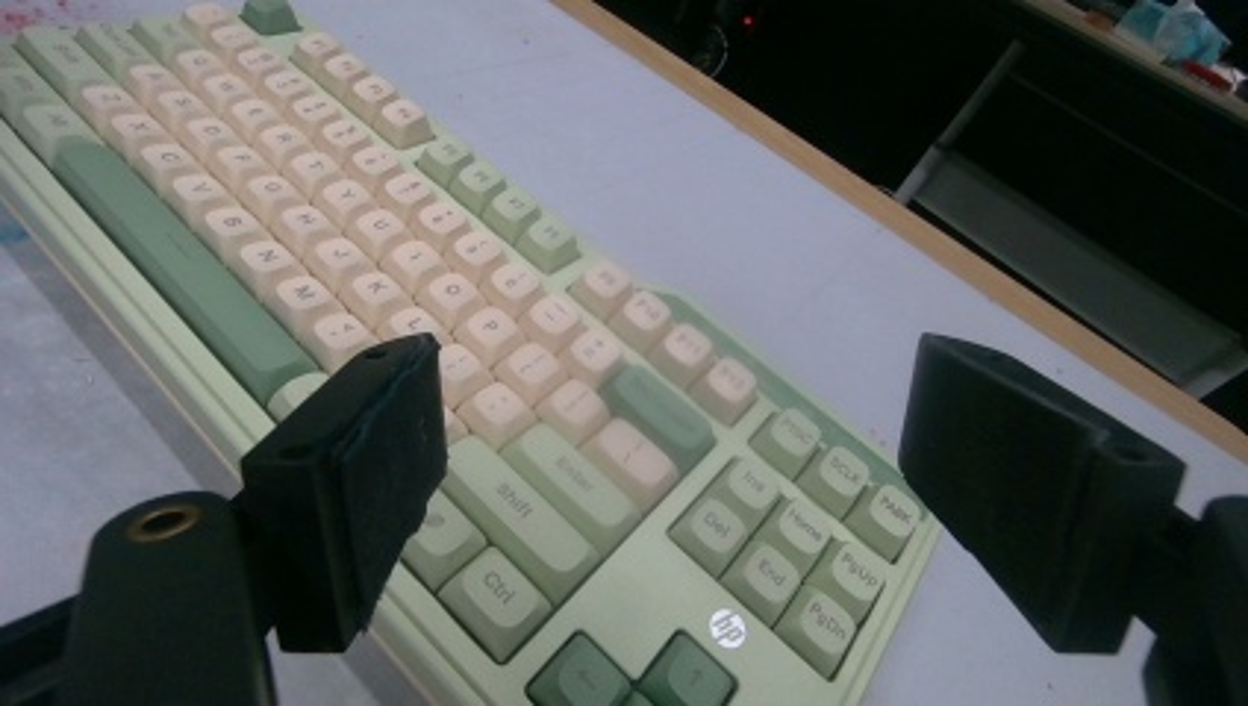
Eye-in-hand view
(1) Determine the physical width of the green space bar.
Solution: 1.6 cm
(2) What's the 3D distance the Ctrl key seen at (x=501, y=607) to the green space bar seen at (x=248, y=342)?
Solution: 10.2 cm
(3) For my lab report, what is the width of the Ctrl key seen at (x=501, y=607)?
Solution: 2.2 cm
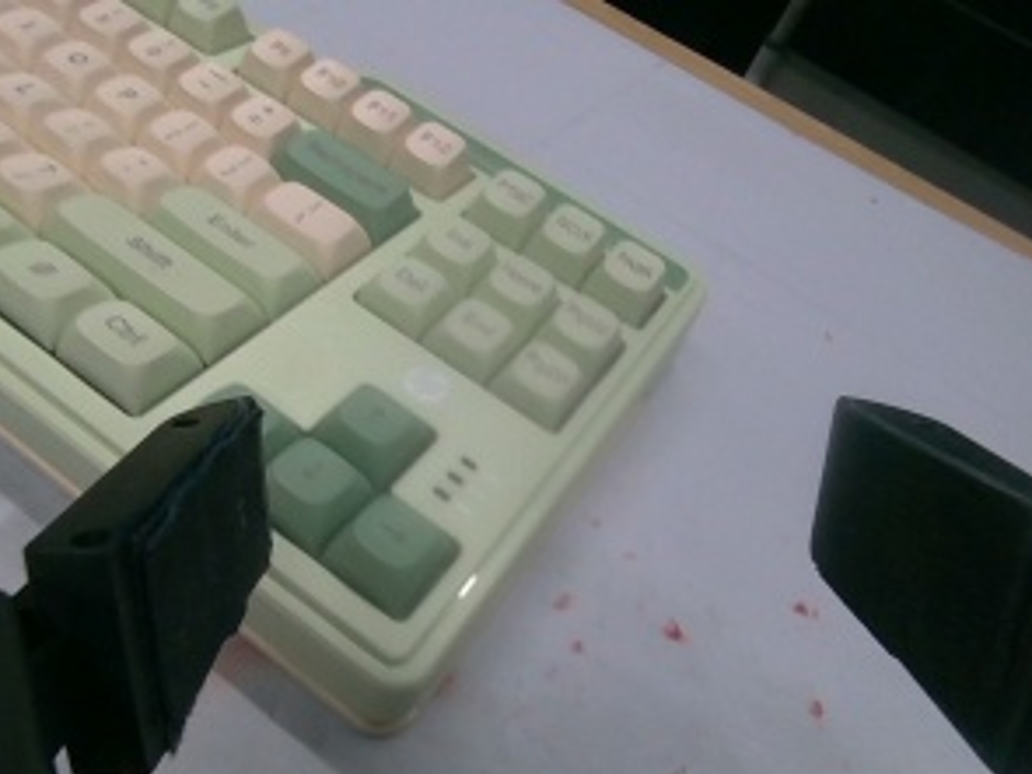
(4) What's the 3D distance the keyboard seen at (x=141, y=215) to the Ctrl key seen at (x=120, y=348)?
Solution: 4.6 cm
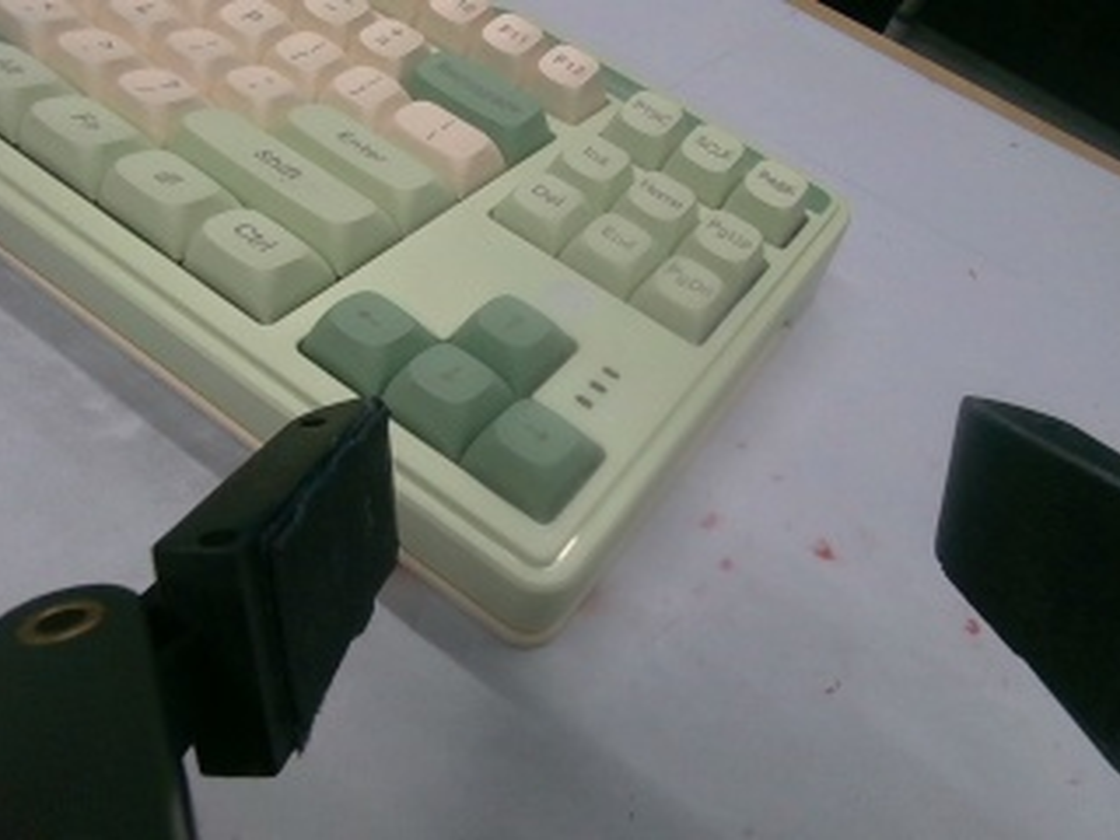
(5) What's the 3D distance the Shift key seen at (x=267, y=173) to the Ctrl key seen at (x=250, y=257)?
Solution: 2.5 cm
